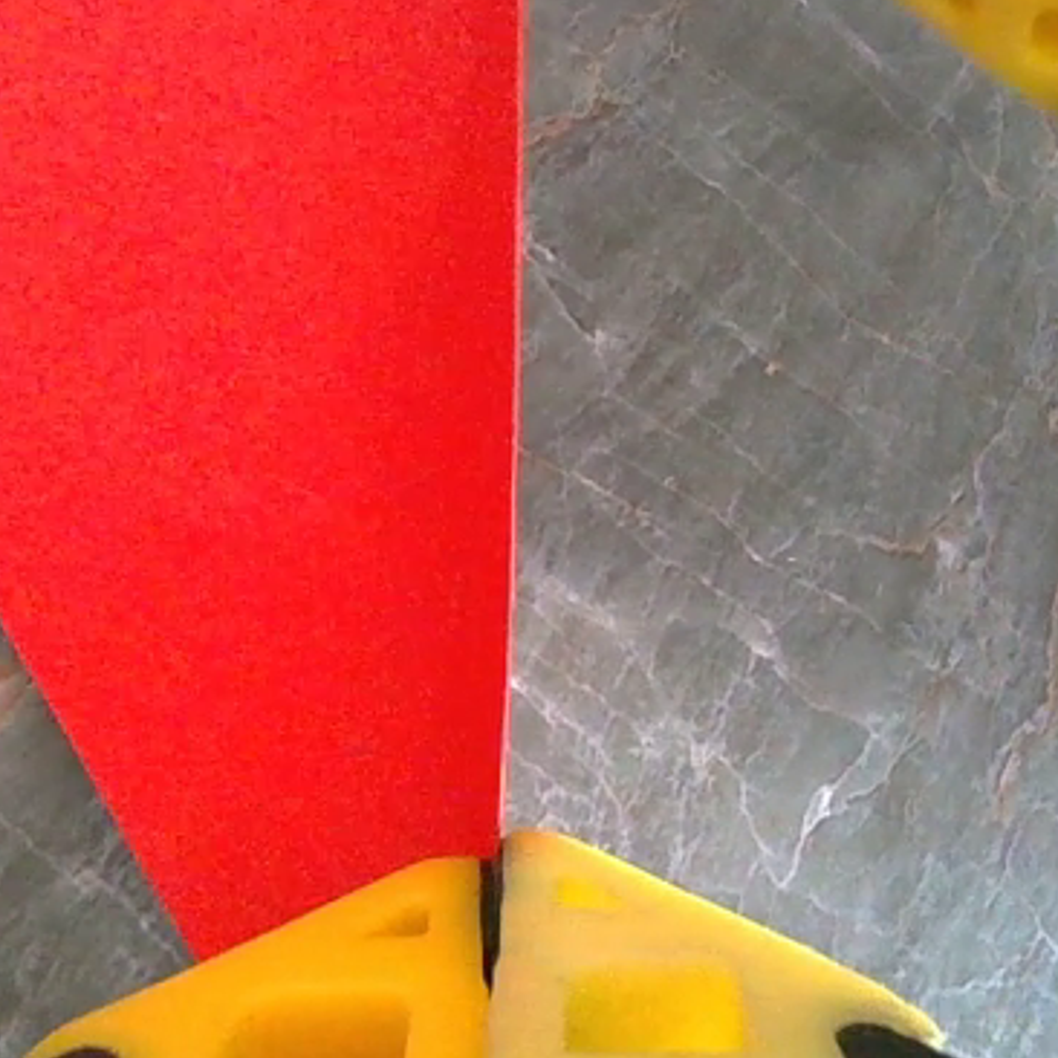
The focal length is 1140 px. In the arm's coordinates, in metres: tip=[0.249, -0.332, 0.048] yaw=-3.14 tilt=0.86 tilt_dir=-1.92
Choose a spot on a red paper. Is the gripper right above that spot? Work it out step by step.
Red paper: at (166, 307)
Going straight down, the gripper lands at: (395, 900)
Offset right in the image ≈ -0.030 m
Offset up in the image ≈ 0.064 m
Image right, in the arm's axes = (cos(yaw), sin(yaw)) = (cos(-3.14), sin(-3.14)) = (-1.000, -0.002)
Image up, in the arm's axes = (-sin(yaw), cos(yaw)) = (0.002, -1.000)
Move = offset right × image right + offset up × image up = -0.030 × (-1.000, -0.002) + 0.064 × (0.002, -1.000) = (0.030, -0.064) m
Target = tip + move = (0.249, -0.332) + (0.030, -0.064) = (0.279, -0.396) m
Distance to move = √(0.030² + (-0.064)²) = 0.071 m
Lined up (within 0.02 m)? 0.071 ≥ 0.02, so no
